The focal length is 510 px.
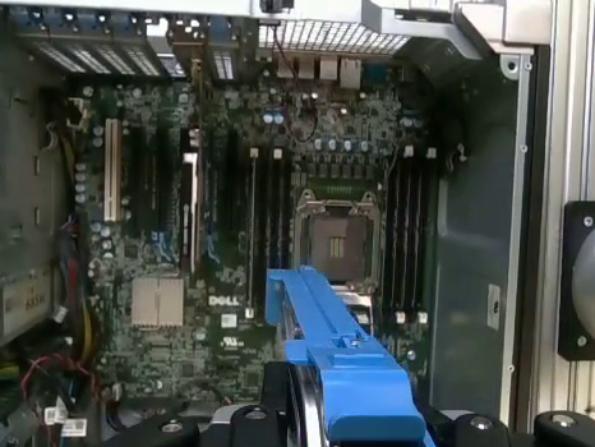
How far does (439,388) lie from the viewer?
0.451m

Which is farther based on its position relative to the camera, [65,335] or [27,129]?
[65,335]

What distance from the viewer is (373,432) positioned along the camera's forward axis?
11.7 cm

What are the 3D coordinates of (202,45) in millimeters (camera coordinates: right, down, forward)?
(-64, -121, 341)

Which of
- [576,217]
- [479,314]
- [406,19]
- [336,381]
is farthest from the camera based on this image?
[576,217]

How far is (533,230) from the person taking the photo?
1.088 feet

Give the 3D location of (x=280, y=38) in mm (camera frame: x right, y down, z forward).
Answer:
(-12, -131, 360)

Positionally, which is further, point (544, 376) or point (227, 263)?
point (544, 376)

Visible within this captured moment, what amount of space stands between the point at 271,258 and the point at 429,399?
198 millimetres

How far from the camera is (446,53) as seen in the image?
1.135 ft

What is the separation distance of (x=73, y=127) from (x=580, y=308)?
506 mm

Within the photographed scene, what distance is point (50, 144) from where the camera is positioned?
391 millimetres

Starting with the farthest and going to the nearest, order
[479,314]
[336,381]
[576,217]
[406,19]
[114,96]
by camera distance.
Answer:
[576,217] → [114,96] → [479,314] → [406,19] → [336,381]

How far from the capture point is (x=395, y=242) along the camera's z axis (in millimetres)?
462

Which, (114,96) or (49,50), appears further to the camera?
(114,96)

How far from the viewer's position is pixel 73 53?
0.356m

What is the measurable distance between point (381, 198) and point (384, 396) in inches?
13.69

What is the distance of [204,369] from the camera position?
0.454 metres

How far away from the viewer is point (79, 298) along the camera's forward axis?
370 millimetres

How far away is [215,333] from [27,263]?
168 millimetres

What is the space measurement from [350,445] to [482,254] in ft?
0.972

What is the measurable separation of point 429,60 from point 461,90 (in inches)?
2.00

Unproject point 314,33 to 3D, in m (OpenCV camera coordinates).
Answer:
(0.011, -0.126, 0.338)
